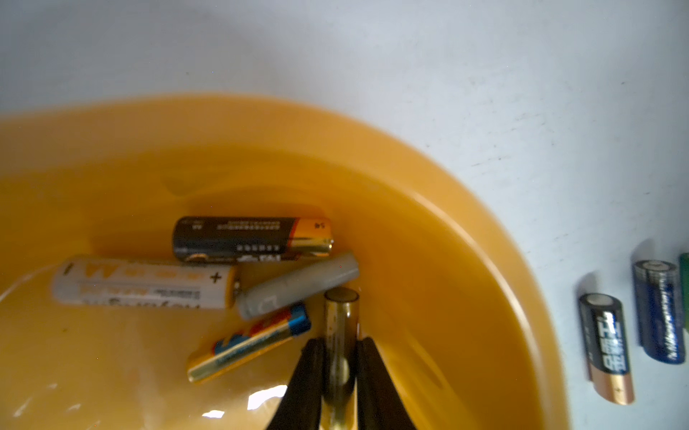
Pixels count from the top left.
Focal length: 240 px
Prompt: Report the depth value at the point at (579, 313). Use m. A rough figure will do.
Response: 0.12 m.

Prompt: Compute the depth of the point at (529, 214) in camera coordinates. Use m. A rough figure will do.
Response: 0.11 m.

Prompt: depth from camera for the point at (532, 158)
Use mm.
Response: 107 mm.

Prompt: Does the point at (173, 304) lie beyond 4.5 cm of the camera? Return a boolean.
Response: True

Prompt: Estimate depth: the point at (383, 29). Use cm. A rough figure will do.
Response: 9 cm.

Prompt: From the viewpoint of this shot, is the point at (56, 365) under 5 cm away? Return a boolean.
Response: False

